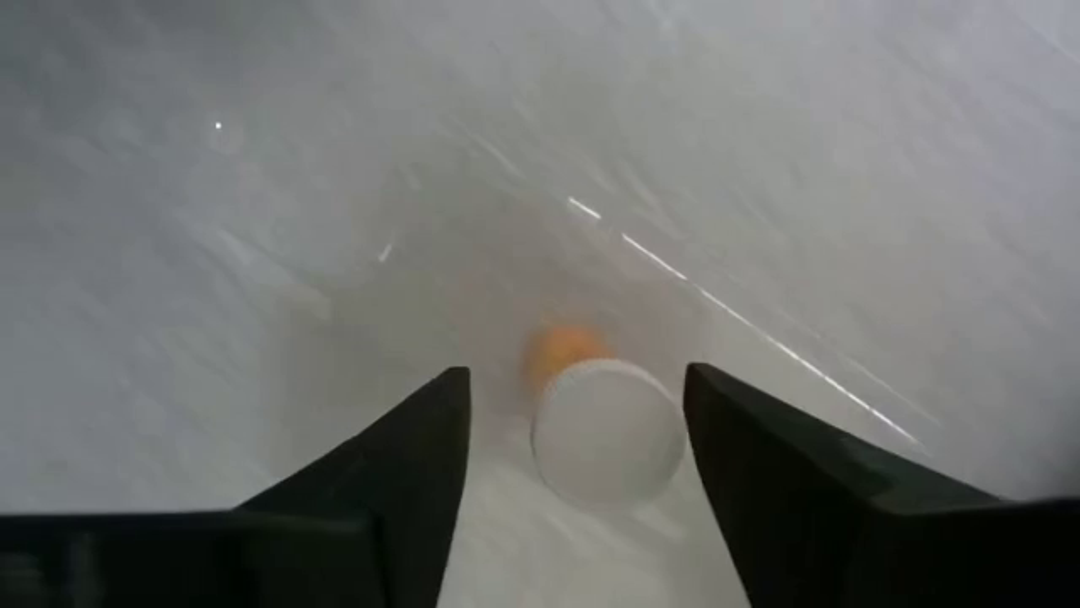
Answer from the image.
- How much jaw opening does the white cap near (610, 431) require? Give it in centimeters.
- 2.7 cm
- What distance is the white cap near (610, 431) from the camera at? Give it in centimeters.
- 9.5 cm
